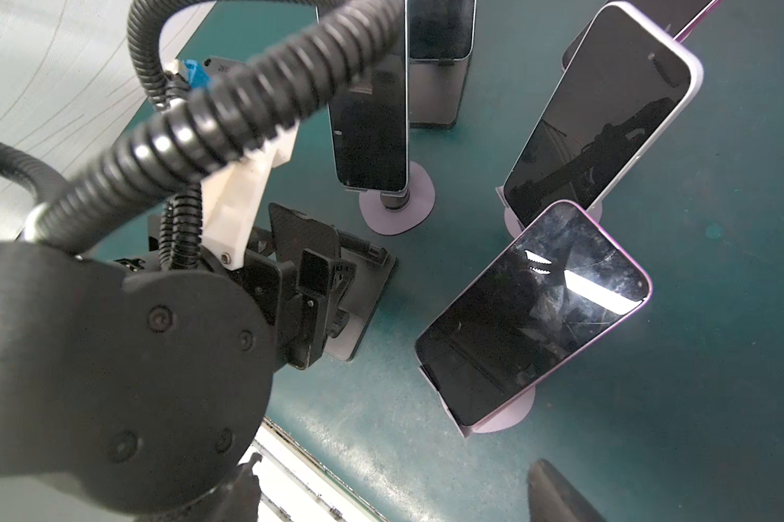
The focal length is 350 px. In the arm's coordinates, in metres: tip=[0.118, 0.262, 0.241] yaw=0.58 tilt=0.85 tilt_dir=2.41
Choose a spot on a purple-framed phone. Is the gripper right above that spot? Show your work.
Purple-framed phone: at (531, 314)
Going straight down, the gripper lands at: (464, 437)
Offset right in the image ≈ 0.054 m
Offset up in the image ≈ 0.070 m
Image right, in the arm's axes = (cos(yaw), sin(yaw)) = (cos(0.58), sin(0.58)) = (0.836, 0.548)
Image up, in the arm's axes = (-sin(yaw), cos(yaw)) = (-0.548, 0.836)
Move = offset right · image right + offset up · image up = 0.054 · (0.836, 0.548) + 0.070 · (-0.548, 0.836) = (0.007, 0.088) m
Target = tip + move = (0.118, 0.262) + (0.007, 0.088) = (0.125, 0.350) m
Distance to move = √(0.007² + 0.088²) = 0.088 m
Lined up (within 0.02 m)? 0.088 ≥ 0.02, so no
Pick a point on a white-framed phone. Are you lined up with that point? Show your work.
White-framed phone: at (601, 115)
Going straight down, the gripper lands at: (464, 437)
Offset right in the image ≈ 0.106 m
Offset up in the image ≈ 0.175 m
Image right, in the arm's axes = (cos(yaw), sin(yaw)) = (cos(0.58), sin(0.58)) = (0.836, 0.548)
Image up, in the arm's axes = (-sin(yaw), cos(yaw)) = (-0.548, 0.836)
Move = offset right · image right + offset up · image up = 0.106 · (0.836, 0.548) + 0.175 · (-0.548, 0.836) = (-0.007, 0.204) m
Target = tip + move = (0.118, 0.262) + (-0.007, 0.204) = (0.111, 0.466) m
Distance to move = √((-0.007)² + 0.204²) = 0.204 m
Lined up (within 0.02 m)? 0.204 ≥ 0.02, so no
